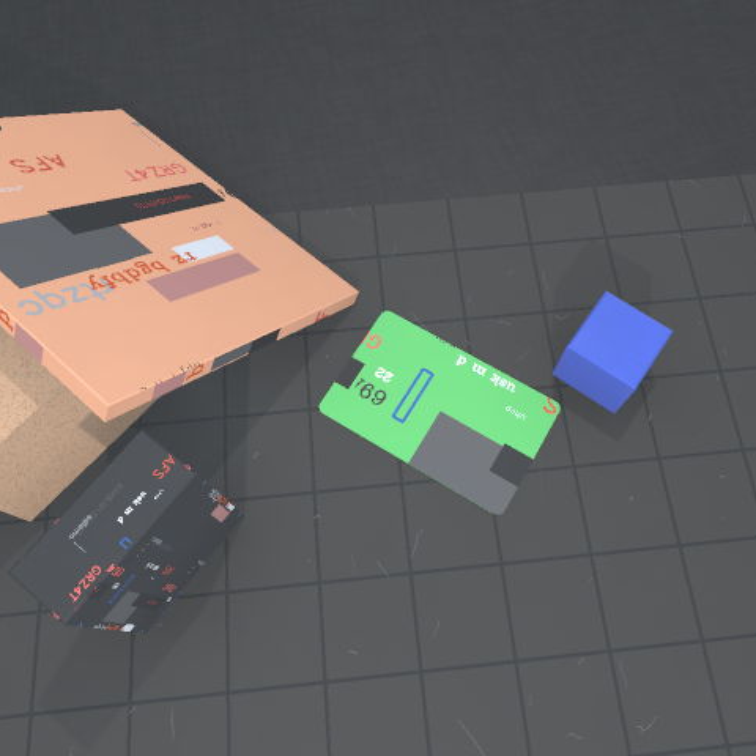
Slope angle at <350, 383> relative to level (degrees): 0
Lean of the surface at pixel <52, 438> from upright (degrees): 0
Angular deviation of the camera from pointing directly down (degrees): 21
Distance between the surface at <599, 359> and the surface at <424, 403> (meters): 0.072
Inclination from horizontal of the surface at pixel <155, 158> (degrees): 37
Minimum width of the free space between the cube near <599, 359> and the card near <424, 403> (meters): 0.009
